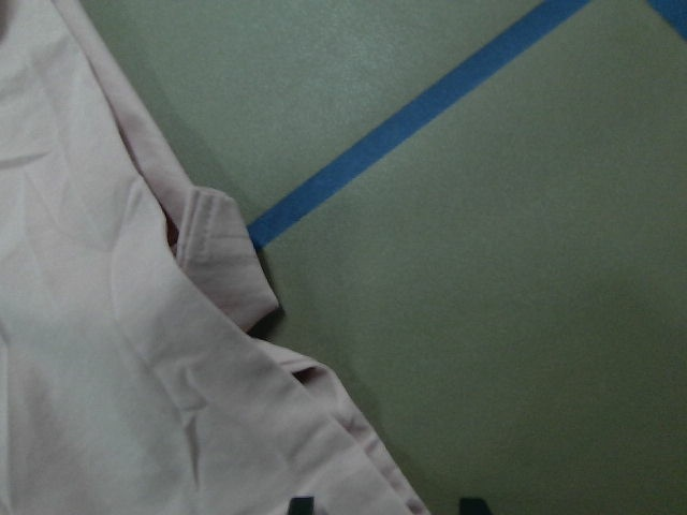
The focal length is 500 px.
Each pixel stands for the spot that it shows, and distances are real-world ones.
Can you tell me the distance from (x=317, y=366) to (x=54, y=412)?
0.098 metres

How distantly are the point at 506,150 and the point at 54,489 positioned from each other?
0.195 m

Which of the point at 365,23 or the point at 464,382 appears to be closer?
the point at 464,382

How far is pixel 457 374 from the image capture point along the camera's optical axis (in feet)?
0.519

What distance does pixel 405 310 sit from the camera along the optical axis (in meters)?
0.164

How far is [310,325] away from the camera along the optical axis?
0.167 m

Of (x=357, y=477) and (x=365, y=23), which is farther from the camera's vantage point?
(x=365, y=23)

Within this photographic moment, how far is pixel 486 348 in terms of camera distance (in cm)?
15.8

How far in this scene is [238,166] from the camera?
180 millimetres

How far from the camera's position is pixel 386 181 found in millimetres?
170

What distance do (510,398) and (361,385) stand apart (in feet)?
0.154

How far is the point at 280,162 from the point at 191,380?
3.18 inches

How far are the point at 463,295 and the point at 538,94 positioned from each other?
0.237 feet

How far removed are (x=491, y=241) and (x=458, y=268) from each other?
14mm

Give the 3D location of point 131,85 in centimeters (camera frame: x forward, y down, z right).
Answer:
(19.0, -6.6, -8.2)

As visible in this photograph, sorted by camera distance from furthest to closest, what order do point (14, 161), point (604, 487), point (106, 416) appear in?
point (14, 161) → point (106, 416) → point (604, 487)

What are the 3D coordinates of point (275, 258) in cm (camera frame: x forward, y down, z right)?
(17.3, 0.1, -2.4)

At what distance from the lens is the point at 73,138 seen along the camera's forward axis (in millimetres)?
186

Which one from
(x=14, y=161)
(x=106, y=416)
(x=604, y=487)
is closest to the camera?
(x=604, y=487)

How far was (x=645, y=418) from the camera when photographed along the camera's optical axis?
148 mm

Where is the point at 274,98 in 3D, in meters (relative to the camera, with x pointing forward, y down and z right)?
(0.182, -0.058, -0.026)

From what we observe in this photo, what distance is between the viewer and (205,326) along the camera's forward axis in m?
0.164
